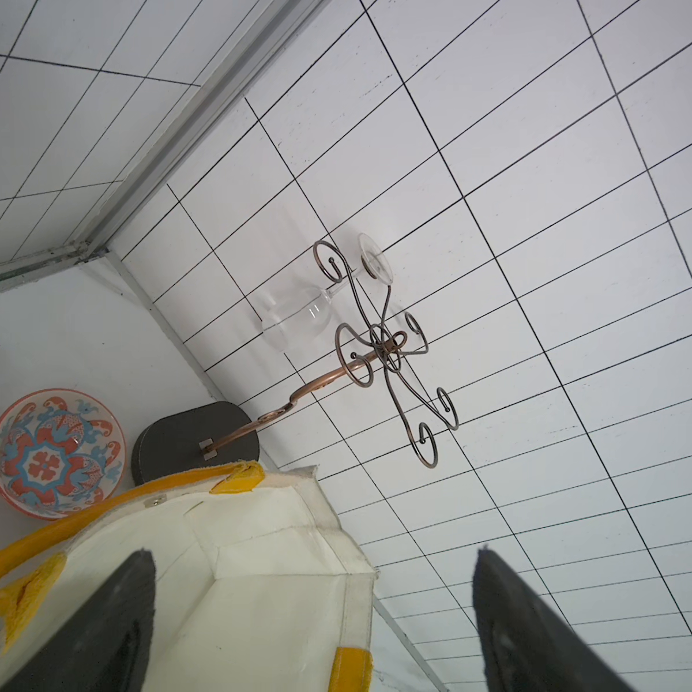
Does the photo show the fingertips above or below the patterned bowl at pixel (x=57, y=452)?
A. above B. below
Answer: B
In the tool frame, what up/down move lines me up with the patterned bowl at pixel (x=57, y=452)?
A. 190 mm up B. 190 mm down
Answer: B
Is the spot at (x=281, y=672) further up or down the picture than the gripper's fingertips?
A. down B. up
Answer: A
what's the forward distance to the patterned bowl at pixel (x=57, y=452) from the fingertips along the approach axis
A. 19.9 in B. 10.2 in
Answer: B
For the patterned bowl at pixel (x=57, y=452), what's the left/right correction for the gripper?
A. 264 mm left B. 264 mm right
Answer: A
